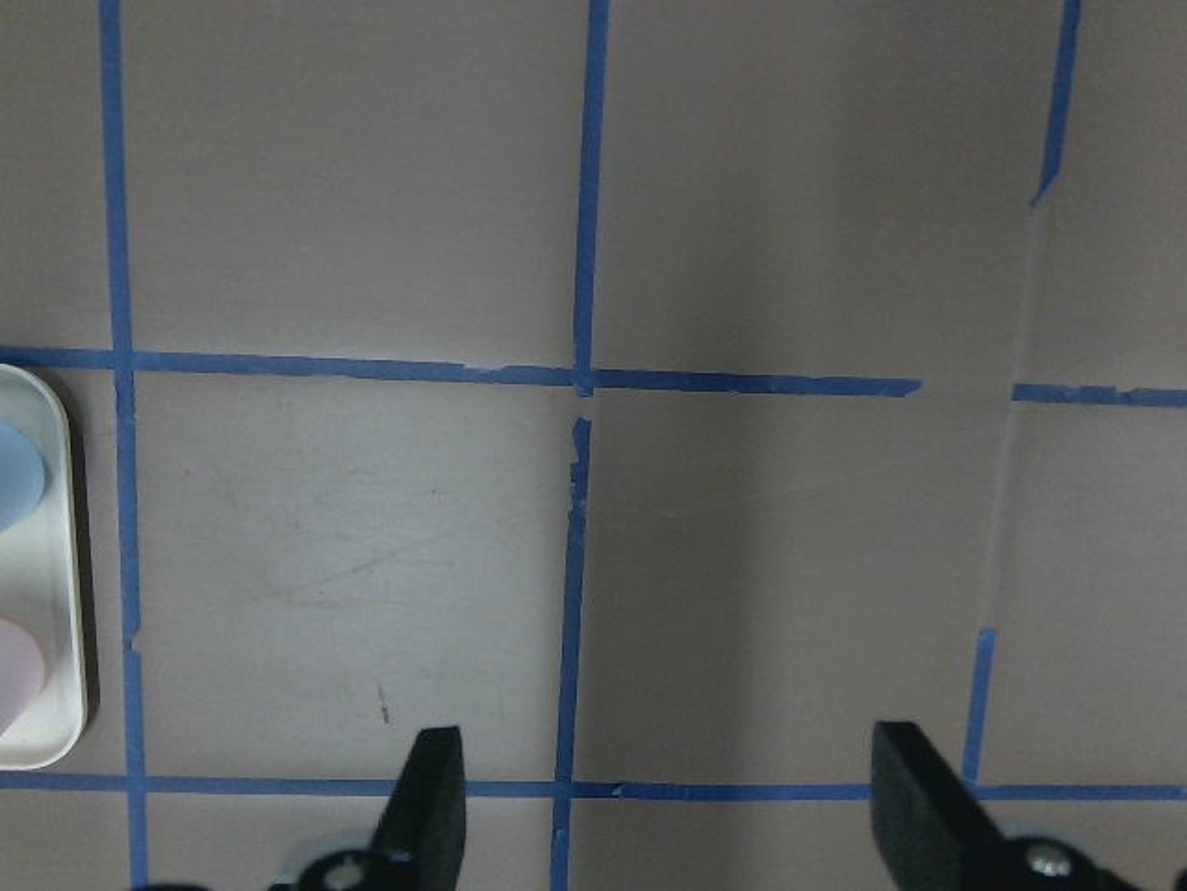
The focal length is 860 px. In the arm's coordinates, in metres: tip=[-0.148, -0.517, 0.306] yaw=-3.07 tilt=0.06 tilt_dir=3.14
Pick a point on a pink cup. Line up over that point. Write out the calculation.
Pink cup: at (23, 663)
Spot straight below the gripper: (592, 487)
Offset right in the picture ≈ -0.300 m
Offset up in the picture ≈ -0.083 m
Picture right, in the arm's axes = (cos(yaw), sin(yaw)) = (cos(-3.07), sin(-3.07)) = (-0.997, -0.072)
Picture up, in the arm's axes = (-sin(yaw), cos(yaw)) = (0.072, -0.997)
Move = offset right · picture right + offset up · picture up = -0.300 · (-0.997, -0.072) + (-0.083) · (0.072, -0.997) = (0.293, 0.104) m
New position = tip + move = (-0.148, -0.517) + (0.293, 0.104) = (0.145, -0.413) m
Length of the move = √(0.293² + 0.104²) = 0.311 m
Lined up already (within 0.02 m)? 0.311 ≥ 0.02, so no
